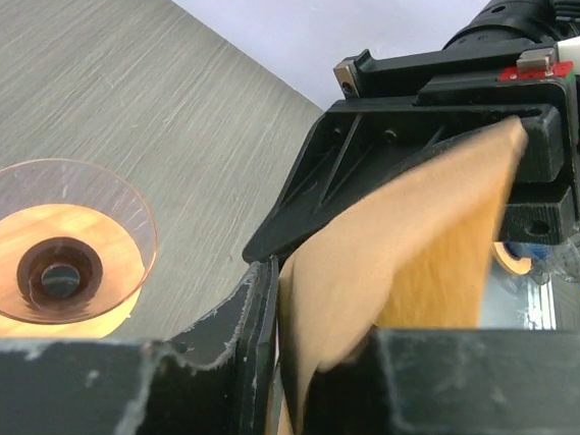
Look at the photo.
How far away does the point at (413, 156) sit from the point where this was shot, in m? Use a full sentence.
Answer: Measured from the camera, the point at (413, 156) is 0.144 metres away.
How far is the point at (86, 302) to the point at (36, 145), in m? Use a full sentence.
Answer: The direct distance between the point at (86, 302) and the point at (36, 145) works out to 0.277 metres.
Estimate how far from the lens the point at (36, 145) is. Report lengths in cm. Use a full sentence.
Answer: The range from the camera to the point at (36, 145) is 48.3 centimetres.
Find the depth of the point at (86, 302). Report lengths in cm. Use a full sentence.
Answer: Along the camera's viewing axis, the point at (86, 302) is 30.7 centimetres out.
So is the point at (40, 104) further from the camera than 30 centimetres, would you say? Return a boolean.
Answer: true
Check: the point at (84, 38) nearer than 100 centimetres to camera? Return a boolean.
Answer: true
